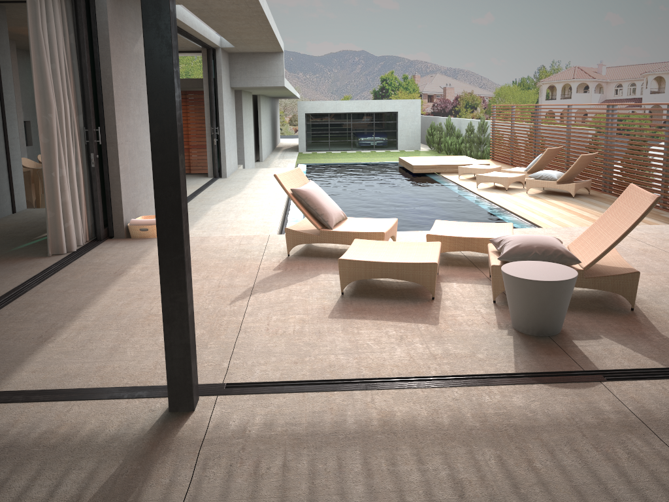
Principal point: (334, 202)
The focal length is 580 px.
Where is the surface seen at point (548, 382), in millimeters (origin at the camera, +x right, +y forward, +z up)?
(1124, 3032, -946)

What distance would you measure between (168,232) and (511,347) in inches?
85.6

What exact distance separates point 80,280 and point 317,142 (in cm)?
2734

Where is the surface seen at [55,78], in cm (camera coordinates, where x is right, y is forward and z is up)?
(-283, 587, 126)

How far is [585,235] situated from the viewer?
4.67 metres

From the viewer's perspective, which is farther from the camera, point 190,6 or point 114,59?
point 190,6

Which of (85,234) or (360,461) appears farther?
(85,234)

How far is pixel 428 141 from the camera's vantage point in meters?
31.2

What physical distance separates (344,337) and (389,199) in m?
7.55

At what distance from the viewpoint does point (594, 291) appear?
4560mm

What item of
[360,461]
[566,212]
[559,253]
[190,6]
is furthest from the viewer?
[566,212]

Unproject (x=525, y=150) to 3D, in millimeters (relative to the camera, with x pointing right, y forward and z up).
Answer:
(5122, 15474, 1389)

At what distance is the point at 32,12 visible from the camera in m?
5.55

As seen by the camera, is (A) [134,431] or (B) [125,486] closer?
(B) [125,486]

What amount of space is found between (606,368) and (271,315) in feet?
7.16

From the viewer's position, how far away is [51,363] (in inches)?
135

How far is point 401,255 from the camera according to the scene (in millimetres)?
4679

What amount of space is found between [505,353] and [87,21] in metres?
5.51

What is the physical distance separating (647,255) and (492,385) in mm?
3403

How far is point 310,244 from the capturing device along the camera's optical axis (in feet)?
20.6

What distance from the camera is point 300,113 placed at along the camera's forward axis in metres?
31.7

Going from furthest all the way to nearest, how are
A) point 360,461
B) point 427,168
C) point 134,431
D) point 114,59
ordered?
point 427,168 > point 114,59 > point 134,431 > point 360,461

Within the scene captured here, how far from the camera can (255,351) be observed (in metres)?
3.54
